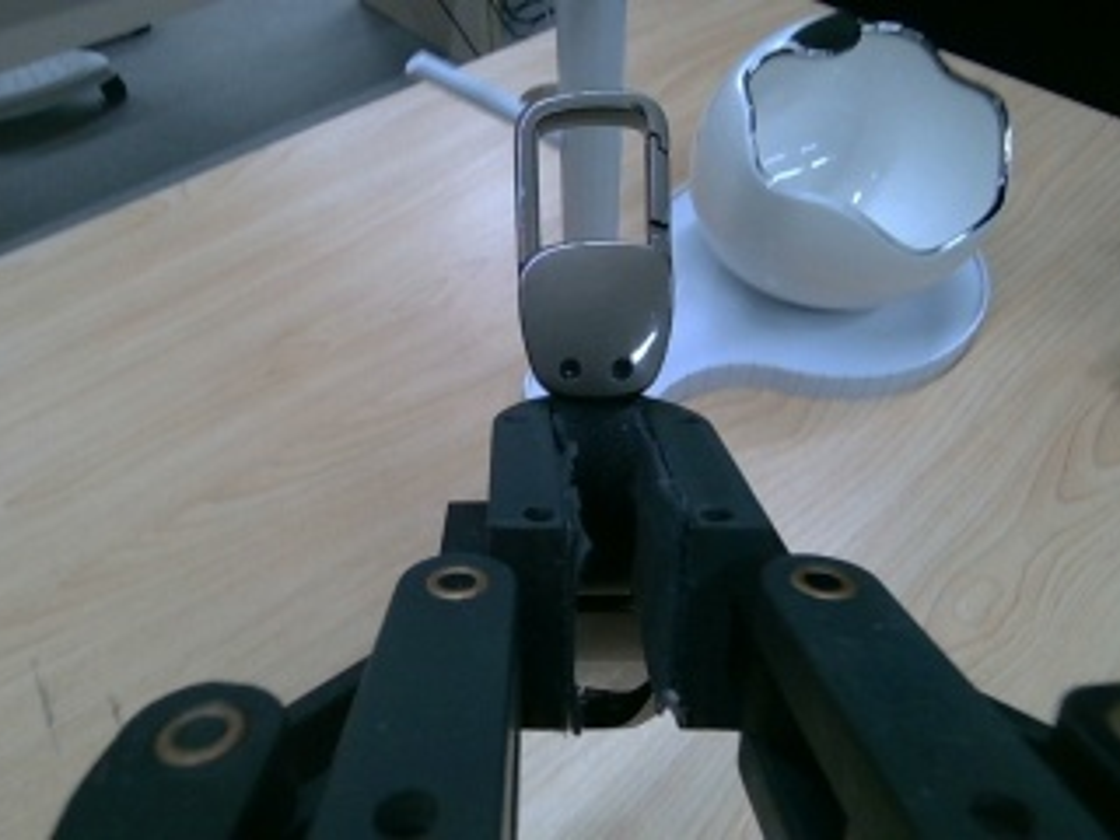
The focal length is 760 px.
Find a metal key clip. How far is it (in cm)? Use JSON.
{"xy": [593, 285], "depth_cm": 11.4}
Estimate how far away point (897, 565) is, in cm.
29.2
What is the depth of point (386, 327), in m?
0.387
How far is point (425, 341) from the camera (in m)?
0.378
